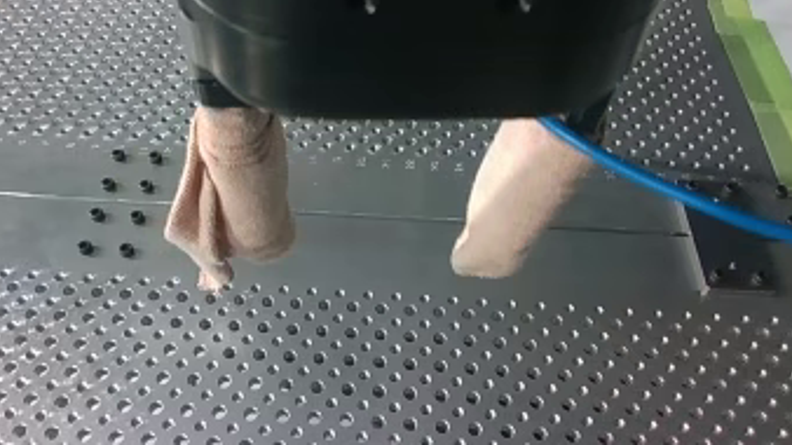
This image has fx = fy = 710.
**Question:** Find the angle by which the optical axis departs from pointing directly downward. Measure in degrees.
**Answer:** 36

